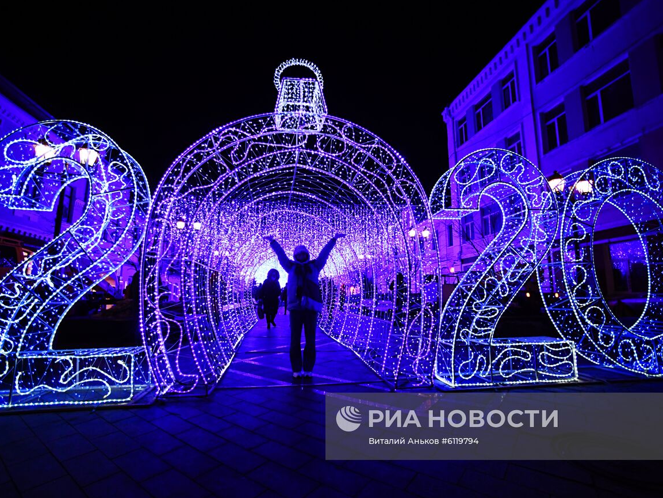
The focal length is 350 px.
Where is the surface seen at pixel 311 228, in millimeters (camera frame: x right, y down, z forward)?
(-665, -698, 11902)

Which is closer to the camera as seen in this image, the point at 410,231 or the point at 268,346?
the point at 410,231

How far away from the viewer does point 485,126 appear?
17338 millimetres

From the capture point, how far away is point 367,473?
7.64 feet

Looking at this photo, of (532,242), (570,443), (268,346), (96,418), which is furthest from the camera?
(268,346)

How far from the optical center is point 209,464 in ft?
7.99

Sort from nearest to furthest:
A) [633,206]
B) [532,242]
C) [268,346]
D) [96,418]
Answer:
[96,418] < [532,242] < [268,346] < [633,206]

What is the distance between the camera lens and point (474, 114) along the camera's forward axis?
18596mm

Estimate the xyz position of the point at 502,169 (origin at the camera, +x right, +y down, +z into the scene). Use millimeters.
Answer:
(2193, -1022, 4610)

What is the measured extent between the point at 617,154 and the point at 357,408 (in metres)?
12.9

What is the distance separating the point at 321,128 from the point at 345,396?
333 cm

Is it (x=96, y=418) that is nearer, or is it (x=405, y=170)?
(x=96, y=418)

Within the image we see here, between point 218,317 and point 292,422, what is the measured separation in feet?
21.1

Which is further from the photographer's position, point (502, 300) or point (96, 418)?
point (502, 300)

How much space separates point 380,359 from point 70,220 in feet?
68.9

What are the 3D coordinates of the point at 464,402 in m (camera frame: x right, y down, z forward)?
(1.39, 1.61, 3.74)

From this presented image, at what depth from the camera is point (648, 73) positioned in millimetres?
10662

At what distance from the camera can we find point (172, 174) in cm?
433

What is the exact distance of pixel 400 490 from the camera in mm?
2137

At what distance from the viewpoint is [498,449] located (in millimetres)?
2691

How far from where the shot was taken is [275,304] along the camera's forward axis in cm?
1075

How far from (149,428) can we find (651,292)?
331 inches

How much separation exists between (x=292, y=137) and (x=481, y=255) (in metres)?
2.96
